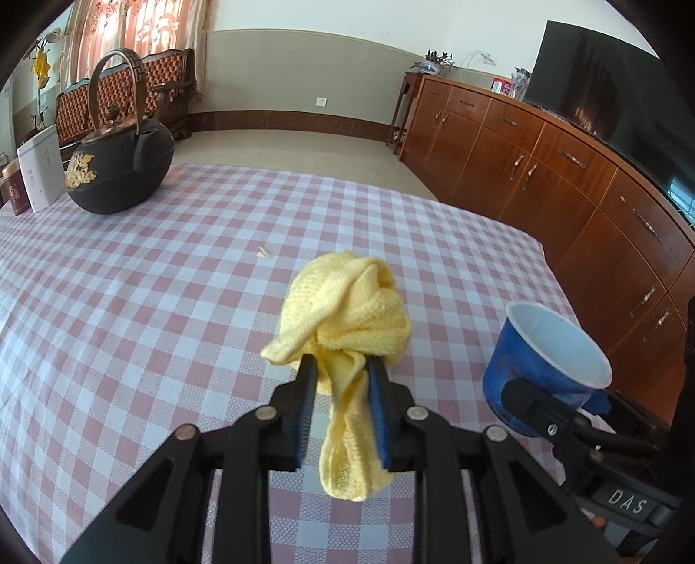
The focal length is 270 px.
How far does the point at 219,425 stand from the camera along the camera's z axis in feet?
0.372

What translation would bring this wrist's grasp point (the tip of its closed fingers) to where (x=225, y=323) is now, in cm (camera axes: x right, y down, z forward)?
(-7.1, -1.7, 2.5)

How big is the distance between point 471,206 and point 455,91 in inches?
29.90

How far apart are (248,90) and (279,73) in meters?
0.309

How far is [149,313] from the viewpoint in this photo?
0.482 ft

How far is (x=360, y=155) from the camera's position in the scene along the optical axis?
184.2 cm

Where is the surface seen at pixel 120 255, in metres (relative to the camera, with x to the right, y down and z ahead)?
(-0.194, -0.036, 0.174)

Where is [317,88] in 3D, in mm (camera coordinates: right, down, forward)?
(-188, -1810, 1785)

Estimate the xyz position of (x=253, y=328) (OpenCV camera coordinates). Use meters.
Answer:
(-0.053, 0.020, 0.157)

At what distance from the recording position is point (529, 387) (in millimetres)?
99

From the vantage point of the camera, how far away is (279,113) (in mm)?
1910

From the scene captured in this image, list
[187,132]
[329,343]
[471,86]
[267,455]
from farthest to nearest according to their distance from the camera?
[187,132], [471,86], [329,343], [267,455]

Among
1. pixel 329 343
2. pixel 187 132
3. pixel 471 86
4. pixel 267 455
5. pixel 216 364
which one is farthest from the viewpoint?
pixel 187 132

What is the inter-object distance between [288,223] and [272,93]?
92.03 inches

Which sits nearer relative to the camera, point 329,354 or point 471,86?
point 329,354

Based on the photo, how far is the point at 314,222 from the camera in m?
0.245

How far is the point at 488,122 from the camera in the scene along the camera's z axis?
96.3 cm

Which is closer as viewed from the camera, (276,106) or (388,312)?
(388,312)

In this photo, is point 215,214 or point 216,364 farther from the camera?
point 215,214

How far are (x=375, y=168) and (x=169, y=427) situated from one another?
6.133ft

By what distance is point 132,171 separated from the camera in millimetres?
182

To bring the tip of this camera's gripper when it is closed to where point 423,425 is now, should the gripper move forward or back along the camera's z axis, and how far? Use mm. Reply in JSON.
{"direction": "back", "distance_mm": 62}

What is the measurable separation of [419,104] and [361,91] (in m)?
0.667

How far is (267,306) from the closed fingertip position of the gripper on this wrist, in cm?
6.8

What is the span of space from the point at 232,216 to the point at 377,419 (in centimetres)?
22.6

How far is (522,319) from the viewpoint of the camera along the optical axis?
14.1 cm

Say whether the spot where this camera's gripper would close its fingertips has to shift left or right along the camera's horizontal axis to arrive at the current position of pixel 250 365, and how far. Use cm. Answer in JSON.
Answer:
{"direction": "left", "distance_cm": 5.0}
